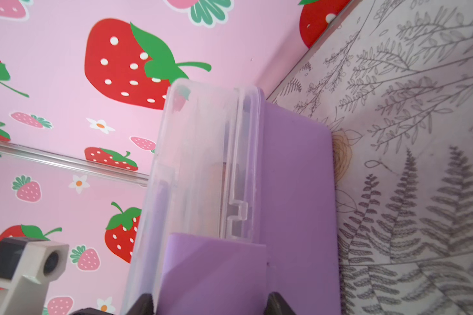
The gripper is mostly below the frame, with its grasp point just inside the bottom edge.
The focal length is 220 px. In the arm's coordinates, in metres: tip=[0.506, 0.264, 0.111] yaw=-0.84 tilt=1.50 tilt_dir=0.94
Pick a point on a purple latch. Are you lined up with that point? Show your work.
Purple latch: pixel (213, 262)
Spot straight below the gripper: (208, 307)
Gap right in the image: about 0.014 m
Gap up in the image: about 0.012 m
Image right, in the arm's axes = (cos(yaw), sin(yaw)) = (cos(-0.84), sin(-0.84)) = (0.667, -0.745)
Image up, in the arm's axes = (-sin(yaw), cos(yaw)) = (0.745, 0.667)
Move = gap right * image right + gap up * image up = 0.014 * (0.667, -0.745) + 0.012 * (0.745, 0.667) = (0.018, -0.002) m
New position = tip + move = (0.506, 0.264) + (0.018, -0.002) = (0.524, 0.262) m
Length of the move = sqrt(0.018^2 + (-0.002)^2) = 0.018 m
Lined up (within 0.02 m)? 0.018 < 0.02, so yes
